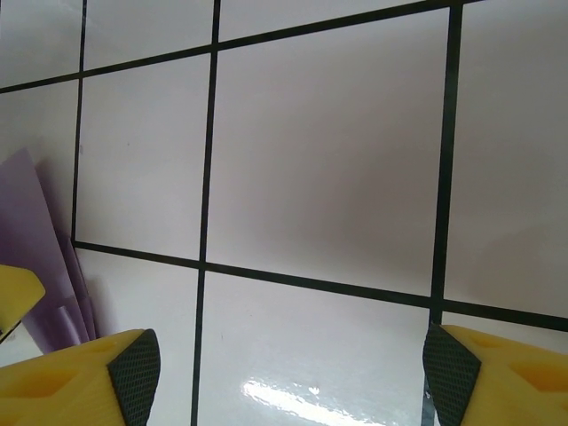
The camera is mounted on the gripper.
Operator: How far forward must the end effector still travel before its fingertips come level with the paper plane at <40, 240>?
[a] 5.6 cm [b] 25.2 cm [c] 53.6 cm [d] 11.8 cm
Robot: d
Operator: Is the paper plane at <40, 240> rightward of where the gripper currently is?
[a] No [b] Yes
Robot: a
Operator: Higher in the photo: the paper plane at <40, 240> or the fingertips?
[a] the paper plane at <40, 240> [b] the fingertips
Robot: a
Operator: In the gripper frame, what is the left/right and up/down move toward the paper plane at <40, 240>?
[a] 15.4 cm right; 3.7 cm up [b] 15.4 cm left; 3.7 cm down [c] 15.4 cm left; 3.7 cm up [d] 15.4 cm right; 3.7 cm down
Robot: b
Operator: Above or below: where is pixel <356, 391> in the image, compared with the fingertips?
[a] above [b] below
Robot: b
